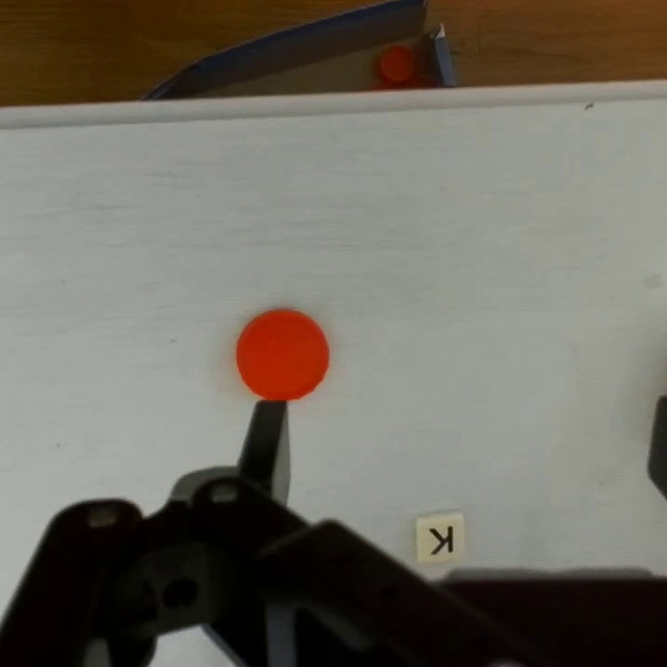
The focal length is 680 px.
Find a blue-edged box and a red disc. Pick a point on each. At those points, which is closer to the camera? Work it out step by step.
Blue-edged box: at (320, 56), depth ≈ 63.0 cm
Red disc: at (283, 350), depth ≈ 23.7 cm
Depths: 23.7 < 63.0
Closer to the camera: red disc
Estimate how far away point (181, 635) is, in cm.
25.9
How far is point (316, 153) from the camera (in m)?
0.226
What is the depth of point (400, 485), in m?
0.260
